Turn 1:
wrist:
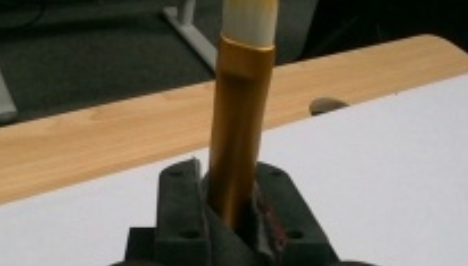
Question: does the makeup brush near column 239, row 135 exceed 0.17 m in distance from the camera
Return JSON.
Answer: {"result": false}

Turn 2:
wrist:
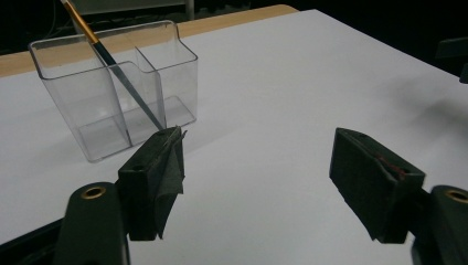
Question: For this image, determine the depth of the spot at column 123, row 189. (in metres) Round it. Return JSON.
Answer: {"result_m": 0.07}

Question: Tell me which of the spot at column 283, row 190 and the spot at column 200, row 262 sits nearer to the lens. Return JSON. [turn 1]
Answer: {"result": "spot at column 200, row 262"}

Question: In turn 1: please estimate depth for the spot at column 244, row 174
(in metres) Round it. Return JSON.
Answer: {"result_m": 0.10}

